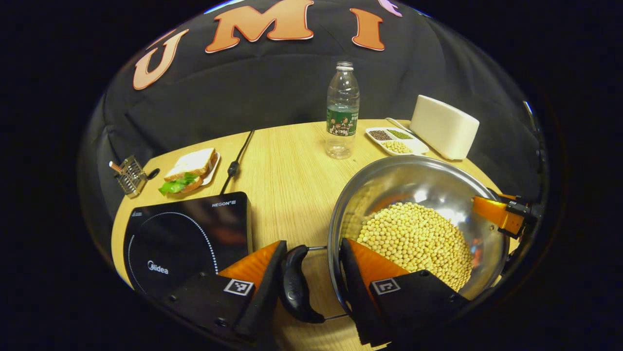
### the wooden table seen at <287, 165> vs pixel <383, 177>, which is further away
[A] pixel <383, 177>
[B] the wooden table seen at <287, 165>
B

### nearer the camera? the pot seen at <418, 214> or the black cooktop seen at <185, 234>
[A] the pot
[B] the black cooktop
B

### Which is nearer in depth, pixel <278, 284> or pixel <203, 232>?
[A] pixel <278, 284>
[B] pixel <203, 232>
A

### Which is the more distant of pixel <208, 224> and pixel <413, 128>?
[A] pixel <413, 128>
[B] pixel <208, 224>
A

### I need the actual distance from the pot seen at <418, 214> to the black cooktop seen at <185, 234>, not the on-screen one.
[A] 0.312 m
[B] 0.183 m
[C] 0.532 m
A

